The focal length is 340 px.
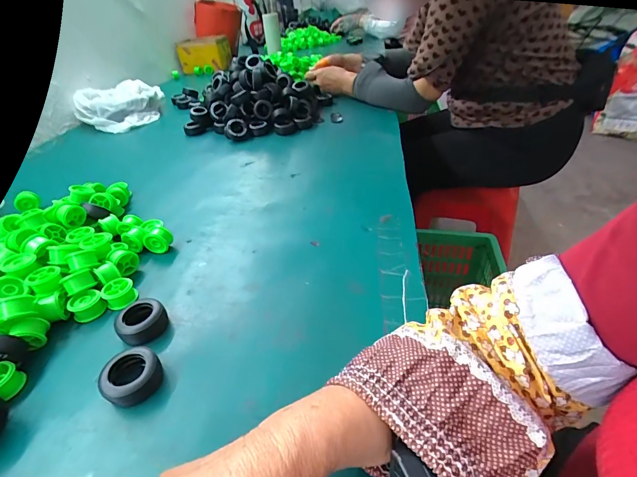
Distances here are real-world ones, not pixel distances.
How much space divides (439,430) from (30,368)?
1.267 ft

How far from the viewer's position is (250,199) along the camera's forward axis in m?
0.581

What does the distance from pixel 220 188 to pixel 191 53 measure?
1.150 meters

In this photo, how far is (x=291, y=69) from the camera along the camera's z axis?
1.264m

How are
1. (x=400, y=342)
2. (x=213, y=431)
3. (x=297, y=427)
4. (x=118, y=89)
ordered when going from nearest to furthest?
(x=297, y=427)
(x=400, y=342)
(x=213, y=431)
(x=118, y=89)

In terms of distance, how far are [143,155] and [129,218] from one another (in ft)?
1.517

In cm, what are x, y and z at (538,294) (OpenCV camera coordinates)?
(14.9, 3.8, 22.8)

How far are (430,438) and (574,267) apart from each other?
0.144m

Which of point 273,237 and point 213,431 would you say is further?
point 273,237

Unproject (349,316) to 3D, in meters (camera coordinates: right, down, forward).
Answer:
(0.033, 0.084, 0.363)

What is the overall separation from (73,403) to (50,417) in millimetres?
18

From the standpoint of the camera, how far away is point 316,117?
2.963ft

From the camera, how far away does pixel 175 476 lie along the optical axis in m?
0.181

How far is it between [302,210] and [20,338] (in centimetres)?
37.0

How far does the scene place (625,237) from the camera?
0.652ft

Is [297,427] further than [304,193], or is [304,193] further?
[304,193]

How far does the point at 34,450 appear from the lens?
0.900 ft

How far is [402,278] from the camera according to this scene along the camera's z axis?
40.2 centimetres

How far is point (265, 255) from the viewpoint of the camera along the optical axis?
1.481 feet

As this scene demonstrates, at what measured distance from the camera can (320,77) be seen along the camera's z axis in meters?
1.073

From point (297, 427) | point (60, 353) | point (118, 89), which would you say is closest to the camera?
point (297, 427)

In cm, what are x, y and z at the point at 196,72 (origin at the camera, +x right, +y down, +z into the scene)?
(-55.2, -75.4, 153.0)
